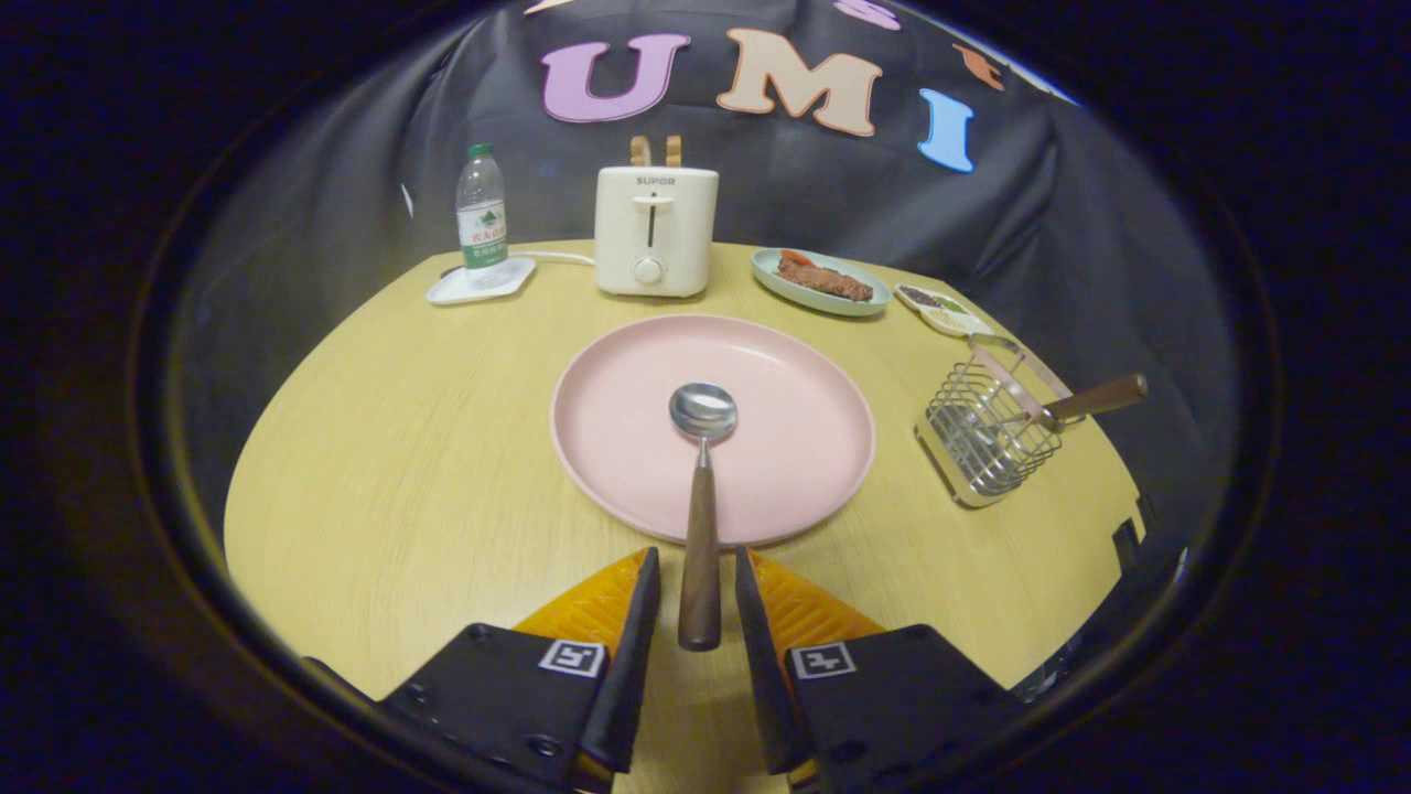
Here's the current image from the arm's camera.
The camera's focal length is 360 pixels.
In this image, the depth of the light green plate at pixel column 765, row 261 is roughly 48.8 centimetres.
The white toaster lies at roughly 30.1 centimetres from the camera.
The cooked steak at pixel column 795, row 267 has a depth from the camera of 46.7 centimetres.
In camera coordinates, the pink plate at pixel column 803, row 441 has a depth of 23.3 centimetres.
